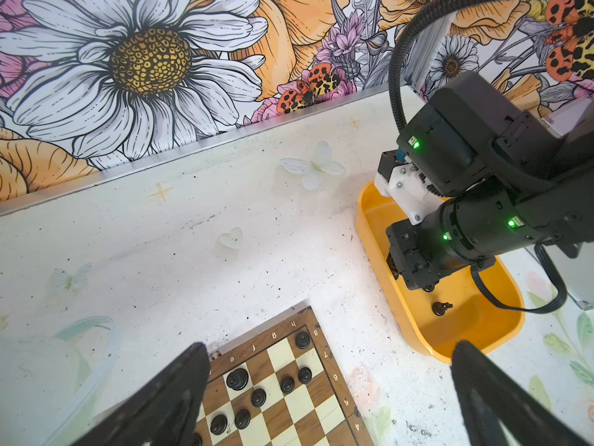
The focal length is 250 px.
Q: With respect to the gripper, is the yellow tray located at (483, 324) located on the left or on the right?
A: right
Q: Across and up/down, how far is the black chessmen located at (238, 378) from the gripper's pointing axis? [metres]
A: left 0.10 metres, then down 0.19 metres
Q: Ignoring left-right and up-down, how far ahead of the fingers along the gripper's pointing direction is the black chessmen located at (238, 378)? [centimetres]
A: 11 centimetres
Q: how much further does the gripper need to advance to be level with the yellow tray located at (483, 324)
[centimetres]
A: 19 centimetres
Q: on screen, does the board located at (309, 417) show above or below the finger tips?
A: below
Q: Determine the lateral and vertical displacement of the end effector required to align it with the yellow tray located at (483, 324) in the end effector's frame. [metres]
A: right 0.21 metres, then down 0.20 metres
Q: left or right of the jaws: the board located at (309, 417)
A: left
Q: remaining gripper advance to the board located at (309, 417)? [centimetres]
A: 9 centimetres
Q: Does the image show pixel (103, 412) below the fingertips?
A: yes
